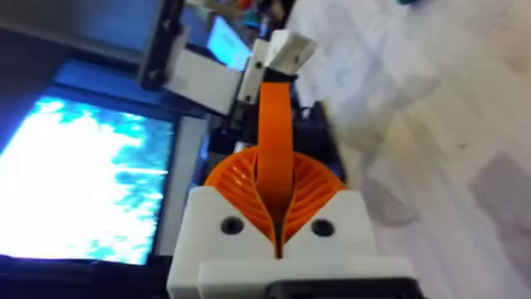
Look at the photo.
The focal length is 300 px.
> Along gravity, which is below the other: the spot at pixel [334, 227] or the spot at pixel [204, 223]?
The spot at pixel [334, 227]
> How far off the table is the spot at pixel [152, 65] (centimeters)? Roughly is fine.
30 centimeters
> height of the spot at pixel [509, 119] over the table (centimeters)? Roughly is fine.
0 centimeters
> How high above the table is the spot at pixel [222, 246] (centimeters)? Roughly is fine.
24 centimeters
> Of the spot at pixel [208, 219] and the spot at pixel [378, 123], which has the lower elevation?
The spot at pixel [378, 123]
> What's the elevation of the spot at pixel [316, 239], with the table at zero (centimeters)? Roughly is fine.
21 centimeters
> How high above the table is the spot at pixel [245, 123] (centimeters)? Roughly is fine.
18 centimeters
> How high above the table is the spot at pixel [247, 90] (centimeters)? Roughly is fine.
19 centimeters
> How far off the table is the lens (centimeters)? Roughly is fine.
26 centimeters
